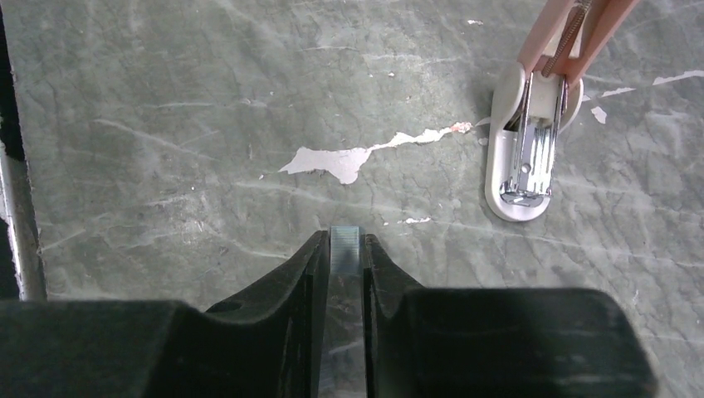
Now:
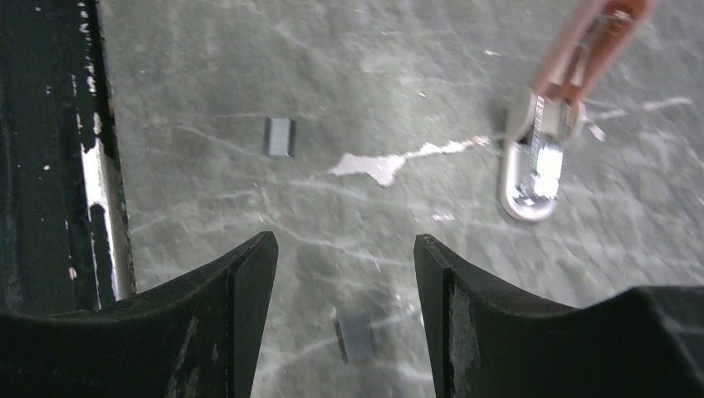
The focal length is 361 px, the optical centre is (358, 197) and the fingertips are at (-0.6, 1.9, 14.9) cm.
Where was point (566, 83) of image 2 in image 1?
[562, 55]
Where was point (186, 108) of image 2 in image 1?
[106, 97]
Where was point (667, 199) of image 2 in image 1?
[679, 190]
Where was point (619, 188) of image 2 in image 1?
[625, 179]
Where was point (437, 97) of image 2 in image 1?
[410, 77]
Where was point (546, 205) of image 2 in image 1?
[538, 201]
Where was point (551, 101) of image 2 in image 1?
[544, 78]
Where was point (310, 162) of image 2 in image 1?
[258, 158]
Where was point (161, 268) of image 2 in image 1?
[80, 291]
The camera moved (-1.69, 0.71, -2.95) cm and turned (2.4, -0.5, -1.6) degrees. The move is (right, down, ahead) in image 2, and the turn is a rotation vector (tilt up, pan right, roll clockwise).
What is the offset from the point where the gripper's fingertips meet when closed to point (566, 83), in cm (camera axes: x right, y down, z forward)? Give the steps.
In image 1: (562, 55)
Lens distortion: small
With the camera's turn undone = (562, 55) rotated by (-2.4, 0.5, 1.6) degrees = (567, 77)
Shift in y = 77 − 83 = -6 px, too small to triangulate
Depth by eye ≈ 17.0 cm
Right of the camera = (x − centre x) × depth / focal length = (566 − 358) × 17.0 / 361 = 9.8 cm
Down from the camera = (y − centre y) × depth / focal length = (83 − 197) × 17.0 / 361 = -5.4 cm
Offset = (right, down, depth) − fingertips = (9.8, -5.4, 17.0) − (-0.6, 1.9, 14.9) = (10.4, -7.3, 2.1) cm
Between the fingers? no
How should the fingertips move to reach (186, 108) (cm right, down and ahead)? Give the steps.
In image 1: (106, 97)
Lens distortion: small
With the camera's turn undone = (106, 97) rotated by (-2.4, 0.5, 1.6) degrees = (116, 107)
Shift in x = 116 − 186 = -70 px
Pixels from centre = 116 − 358 = -242 px
Depth = (focal length × move right − pixels from centre × move ahead) / shift = (361 × (-1.69) − (-242) × (-2.95)) / (-70) = (-610.09 − 713.9) / (-70) = -1323.99 / (-70) = 18.9 cm
Right of the camera = (x − centre x) × depth / focal length = (186 − 358) × 18.9 / 361 = -9.0 cm
Down from the camera = (y − centre y) × depth / focal length = (108 − 197) × 18.9 / 361 = -4.7 cm
Offset = (right, down, depth) − fingertips = (-9.0, -4.7, 18.9) − (-0.6, 1.9, 14.9) = (-8.4, -6.6, 4.0) cm
Between the fingers? no
